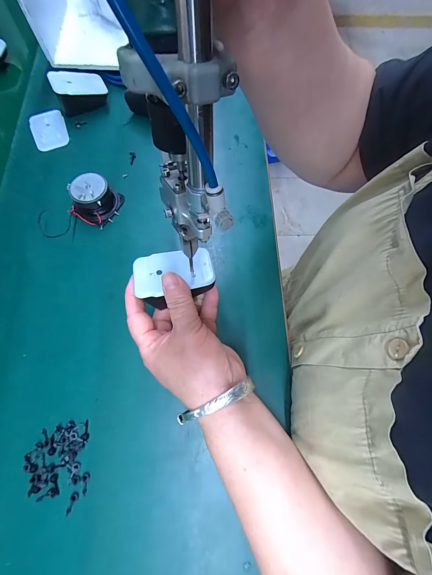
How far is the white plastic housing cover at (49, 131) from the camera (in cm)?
40.7
